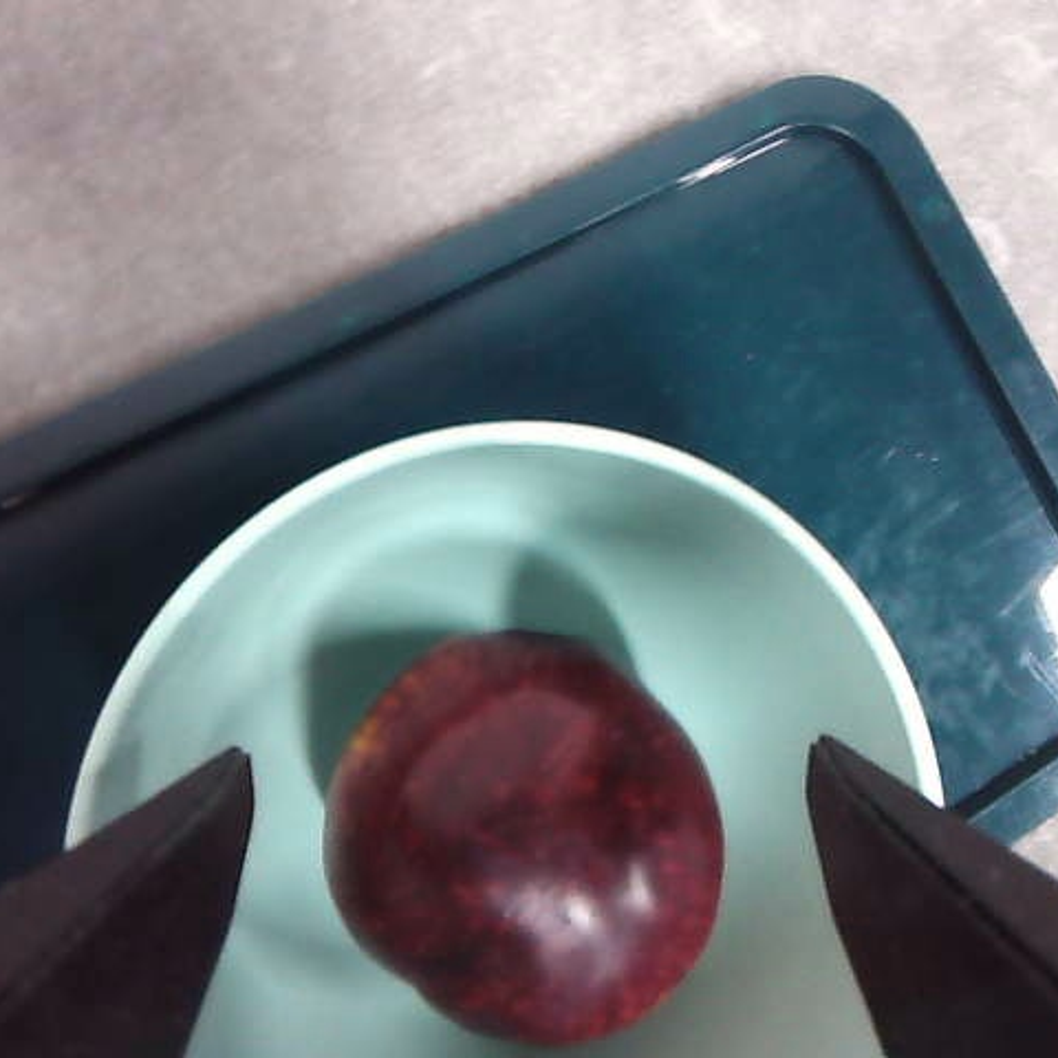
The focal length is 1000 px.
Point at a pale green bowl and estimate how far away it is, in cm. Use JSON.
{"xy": [781, 598], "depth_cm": 16.3}
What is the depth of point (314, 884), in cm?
18.2
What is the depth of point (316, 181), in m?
0.200
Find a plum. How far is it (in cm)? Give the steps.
Location: (527, 834)
Endpoints: (372, 706), (687, 972)
Apparent span = sqrt((687 - 372)^2 + (972 - 706)^2) = 412 px
Physical span ≈ 6.1 cm
Depth = focal length * physical span / apparent span = 1000 * 6.1 / 412 = 14.8 cm
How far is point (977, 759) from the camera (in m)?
0.212
